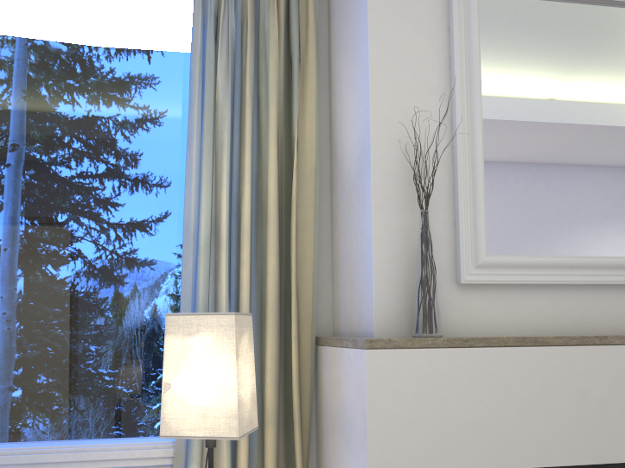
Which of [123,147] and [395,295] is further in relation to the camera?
[123,147]

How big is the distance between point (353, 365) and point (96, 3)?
4.67ft

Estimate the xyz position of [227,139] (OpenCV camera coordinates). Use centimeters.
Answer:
(-26, -29, 235)

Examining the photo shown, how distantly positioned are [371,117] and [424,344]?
0.65 m

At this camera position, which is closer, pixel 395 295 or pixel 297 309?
pixel 395 295

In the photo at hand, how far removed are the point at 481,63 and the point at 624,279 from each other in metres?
0.76

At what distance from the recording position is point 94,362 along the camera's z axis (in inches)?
91.8

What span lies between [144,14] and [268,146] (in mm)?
619

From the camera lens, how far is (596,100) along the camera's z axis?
2.36 meters

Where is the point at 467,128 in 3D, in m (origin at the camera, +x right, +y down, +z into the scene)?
(0.44, -0.30, 2.22)

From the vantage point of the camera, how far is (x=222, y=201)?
233cm

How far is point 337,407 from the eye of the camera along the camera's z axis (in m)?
2.20

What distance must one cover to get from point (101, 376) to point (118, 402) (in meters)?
0.10

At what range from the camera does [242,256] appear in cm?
232

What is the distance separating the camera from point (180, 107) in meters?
2.50

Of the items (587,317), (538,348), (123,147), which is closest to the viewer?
(538,348)

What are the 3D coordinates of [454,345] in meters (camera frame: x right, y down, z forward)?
(0.38, 0.30, 2.05)

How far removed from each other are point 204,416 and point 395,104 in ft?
3.32

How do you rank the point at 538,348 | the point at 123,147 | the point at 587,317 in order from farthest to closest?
the point at 123,147
the point at 587,317
the point at 538,348

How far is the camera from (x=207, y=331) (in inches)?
76.3

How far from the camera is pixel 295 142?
2407mm

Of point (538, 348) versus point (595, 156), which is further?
point (595, 156)

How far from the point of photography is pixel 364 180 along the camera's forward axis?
2.21 m
